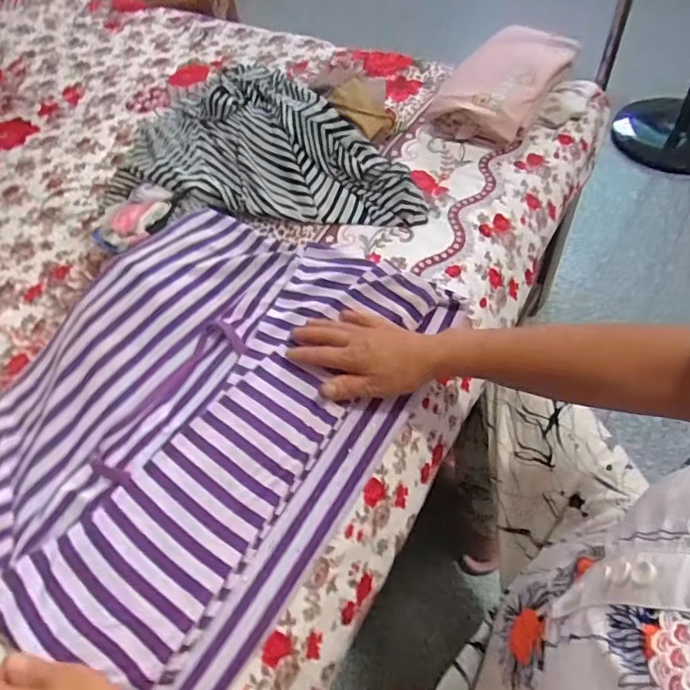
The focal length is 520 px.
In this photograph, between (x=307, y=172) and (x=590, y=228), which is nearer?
(x=307, y=172)

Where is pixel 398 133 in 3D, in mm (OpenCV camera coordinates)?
(77, -304, 748)

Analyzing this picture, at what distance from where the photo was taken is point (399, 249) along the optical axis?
0.623 metres

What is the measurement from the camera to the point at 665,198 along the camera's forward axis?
129.3cm

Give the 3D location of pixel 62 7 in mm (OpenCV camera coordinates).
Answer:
(-630, -754, 1160)

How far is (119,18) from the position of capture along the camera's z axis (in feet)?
3.625

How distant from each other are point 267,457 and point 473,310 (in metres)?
0.271

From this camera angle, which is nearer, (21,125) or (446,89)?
(446,89)

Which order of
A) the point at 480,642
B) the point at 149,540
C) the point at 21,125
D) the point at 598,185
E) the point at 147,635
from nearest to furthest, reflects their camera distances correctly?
the point at 147,635, the point at 149,540, the point at 480,642, the point at 21,125, the point at 598,185

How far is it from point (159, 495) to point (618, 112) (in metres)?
1.542

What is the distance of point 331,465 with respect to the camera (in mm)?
469

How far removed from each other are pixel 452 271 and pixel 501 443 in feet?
0.679

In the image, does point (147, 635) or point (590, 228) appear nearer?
point (147, 635)

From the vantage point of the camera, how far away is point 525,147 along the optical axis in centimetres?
70.6

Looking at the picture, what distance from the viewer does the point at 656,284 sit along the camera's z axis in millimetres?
1161

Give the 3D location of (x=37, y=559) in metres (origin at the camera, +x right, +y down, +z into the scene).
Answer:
(-0.252, 0.175, 0.433)

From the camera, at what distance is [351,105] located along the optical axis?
688 millimetres

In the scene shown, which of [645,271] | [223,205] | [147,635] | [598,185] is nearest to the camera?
[147,635]

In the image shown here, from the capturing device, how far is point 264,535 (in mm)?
436

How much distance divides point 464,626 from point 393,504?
0.478 m

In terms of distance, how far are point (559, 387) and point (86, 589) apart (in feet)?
1.377

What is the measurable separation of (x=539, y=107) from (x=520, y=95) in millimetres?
45

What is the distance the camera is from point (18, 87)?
38.54 inches
